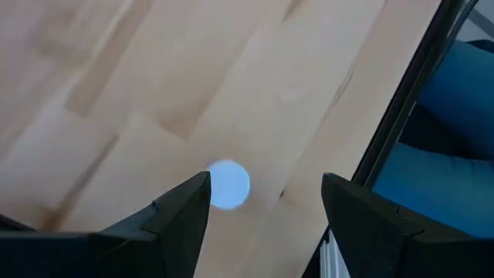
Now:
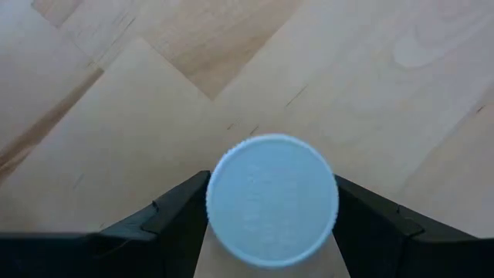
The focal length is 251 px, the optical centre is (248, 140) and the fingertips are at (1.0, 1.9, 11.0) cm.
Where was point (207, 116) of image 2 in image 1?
[185, 149]
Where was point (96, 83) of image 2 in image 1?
[116, 146]
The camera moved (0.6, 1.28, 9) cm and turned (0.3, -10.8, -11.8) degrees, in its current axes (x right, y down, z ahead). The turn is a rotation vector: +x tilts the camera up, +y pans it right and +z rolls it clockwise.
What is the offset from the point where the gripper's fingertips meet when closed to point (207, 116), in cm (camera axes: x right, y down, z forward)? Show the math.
Same point in image 1: (185, 149)
Lens distortion: small
With the camera's turn undone = (185, 149) rotated by (-0.3, 10.8, 11.8) degrees = (233, 142)
Disparity in x = 233 − 207 = 26 px
Pixels from centre = 233 − 248 = -15 px
Depth = (focal length × move right − pixels from centre × move ahead) ÷ disparity = (251 × 0.6 − (-15) × 9) ÷ 26 = (150.6 − (-135)) ÷ 26 = 285.6 ÷ 26 = 11.0 cm
Right of the camera = (x − centre x) × depth ÷ focal length = (207 − 248) × 11.0 ÷ 251 = -1.8 cm
Down from the camera = (y − centre y) × depth ÷ focal length = (116 − 140) × 11.0 ÷ 251 = -1.1 cm
From the fingertips = (right, down, depth) − fingertips = (-1.8, -1.1, 11.0) − (1.0, 1.9, 11.0) = (-2.8, -3.0, 0.0) cm
Between the fingers? no
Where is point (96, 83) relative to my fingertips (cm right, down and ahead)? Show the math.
Same point in image 1: (116, 146)
Lens distortion: small
With the camera's turn undone = (116, 146) rotated by (-0.3, 10.8, 11.8) degrees = (173, 126)
Disparity in x = 173 − 96 = 77 px
Pixels from centre = 173 − 248 = -75 px
Depth = (focal length × move right − pixels from centre × move ahead) ÷ disparity = (251 × 0.6 − (-75) × 9) ÷ 77 = (150.6 − (-675)) ÷ 77 = 825.6 ÷ 77 = 10.7 cm
Right of the camera = (x − centre x) × depth ÷ focal length = (96 − 248) × 10.7 ÷ 251 = -6.5 cm
Down from the camera = (y − centre y) × depth ÷ focal length = (83 − 140) × 10.7 ÷ 251 = -2.4 cm
From the fingertips = (right, down, depth) − fingertips = (-6.5, -2.4, 10.7) − (1.0, 1.9, 11.0) = (-7.5, -4.3, -0.3) cm
Between the fingers? no
